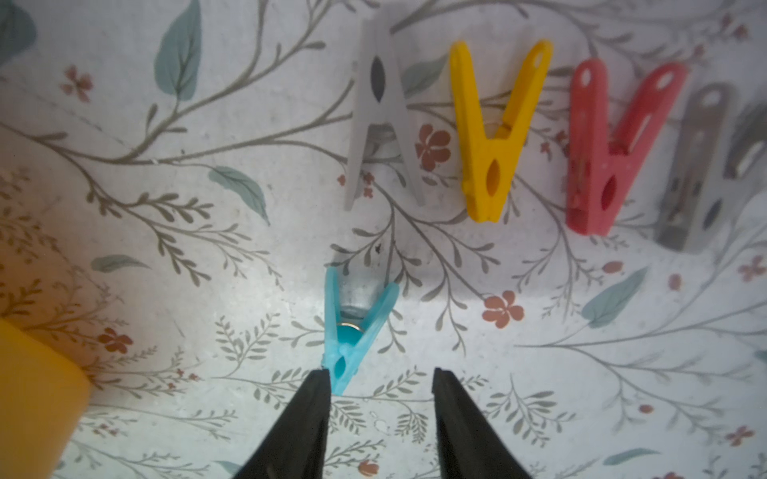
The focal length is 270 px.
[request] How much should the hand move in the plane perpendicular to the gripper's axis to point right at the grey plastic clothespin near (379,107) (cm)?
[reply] 0.1 cm left; 8.4 cm up
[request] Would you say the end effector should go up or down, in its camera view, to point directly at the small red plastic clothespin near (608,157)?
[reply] Up
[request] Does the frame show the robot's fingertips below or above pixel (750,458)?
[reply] Above
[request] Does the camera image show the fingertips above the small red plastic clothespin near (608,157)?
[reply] No
